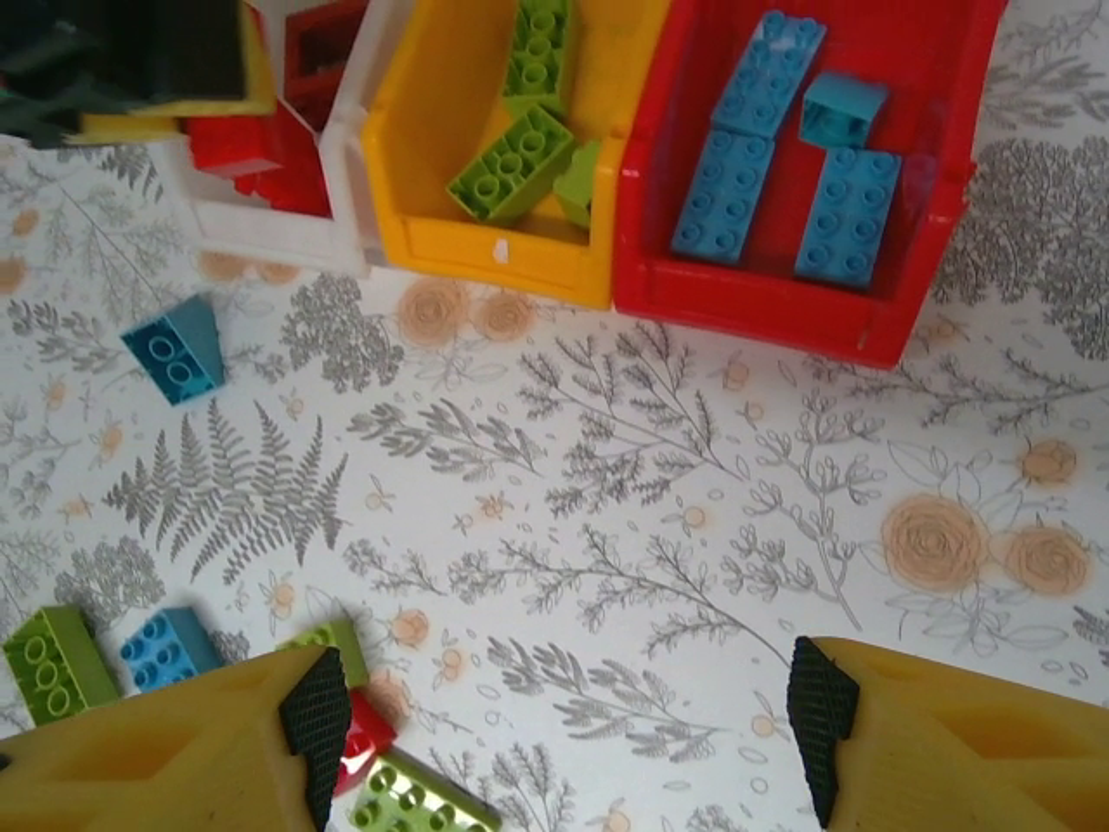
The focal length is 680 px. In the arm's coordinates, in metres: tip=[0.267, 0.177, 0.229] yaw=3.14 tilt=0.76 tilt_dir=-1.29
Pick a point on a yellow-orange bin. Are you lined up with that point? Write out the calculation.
Yellow-orange bin: pixel (437, 113)
Going straight down, the gripper lands at: (692, 628)
Offset right in the picture ≈ -0.101 m
Offset up in the picture ≈ 0.246 m
Picture right, in the arm's axes = (cos(yaw), sin(yaw)) = (cos(3.14), sin(3.14)) = (-1.000, 0.002)
Picture up, in the arm's axes = (-sin(yaw), cos(yaw)) = (-0.002, -1.000)
Move = offset right · picture right + offset up · picture up = -0.101 · (-1.000, 0.002) + 0.246 · (-0.002, -1.000) = (0.101, -0.246) m
Target = tip + move = (0.267, 0.177) + (0.101, -0.246) = (0.368, -0.069) m
Length of the move = √(0.101² + (-0.246)²) = 0.266 m
Lined up (within 0.02 m)? 0.266 ≥ 0.02, so no
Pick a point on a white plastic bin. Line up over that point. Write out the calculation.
White plastic bin: pixel (226, 221)
Going straight down, the gripper lands at: (692, 628)
Offset right in the picture ≈ -0.225 m
Offset up in the picture ≈ 0.212 m
Picture right, in the arm's axes = (cos(yaw), sin(yaw)) = (cos(3.14), sin(3.14)) = (-1.000, 0.002)
Picture up, in the arm's axes = (-sin(yaw), cos(yaw)) = (-0.002, -1.000)
Move = offset right · picture right + offset up · picture up = -0.225 · (-1.000, 0.002) + 0.212 · (-0.002, -1.000) = (0.225, -0.212) m
Target = tip + move = (0.267, 0.177) + (0.225, -0.212) = (0.492, -0.035) m
Length of the move = √(0.225² + (-0.212)²) = 0.309 m
Already lined up (within 0.02 m)? 0.309 ≥ 0.02, so no
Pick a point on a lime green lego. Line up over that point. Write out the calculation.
Lime green lego: pixel (510, 177)
Going straight down, the gripper lands at: (692, 628)
Offset right in the picture ≈ -0.071 m
Offset up in the picture ≈ 0.219 m
Picture right, in the arm's axes = (cos(yaw), sin(yaw)) = (cos(3.14), sin(3.14)) = (-1.000, 0.002)
Picture up, in the arm's axes = (-sin(yaw), cos(yaw)) = (-0.002, -1.000)
Move = offset right · picture right + offset up · picture up = -0.071 · (-1.000, 0.002) + 0.219 · (-0.002, -1.000) = (0.071, -0.219) m
Target = tip + move = (0.267, 0.177) + (0.071, -0.219) = (0.338, -0.042) m
Length of the move = √(0.071² + (-0.219)²) = 0.230 m
Already lined up (within 0.02 m)? 0.230 ≥ 0.02, so no
